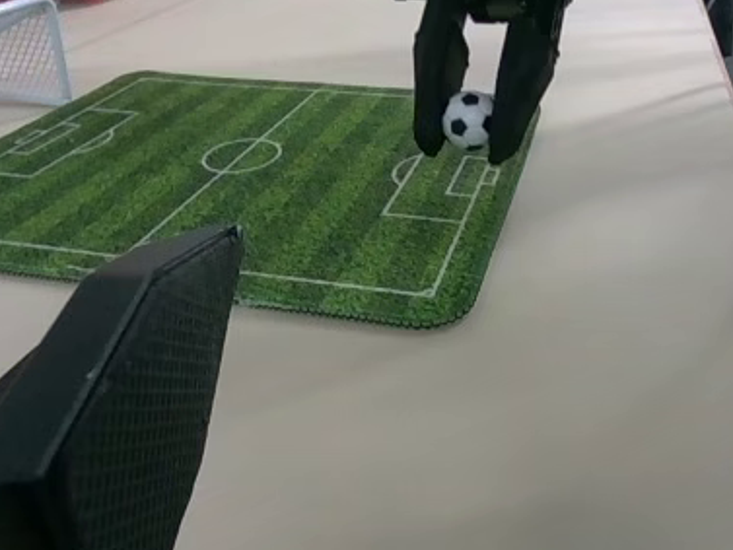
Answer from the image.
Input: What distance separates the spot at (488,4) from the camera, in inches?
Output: 10.9 in or so.
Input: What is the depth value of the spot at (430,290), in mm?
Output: 230 mm or so.
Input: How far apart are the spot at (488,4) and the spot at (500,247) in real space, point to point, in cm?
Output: 9.6 cm or so.
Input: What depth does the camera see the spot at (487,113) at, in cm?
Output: Estimated at 27.5 cm.
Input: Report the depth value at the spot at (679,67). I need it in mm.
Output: I'd estimate 408 mm.
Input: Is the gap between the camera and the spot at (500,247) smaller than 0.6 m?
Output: Yes.
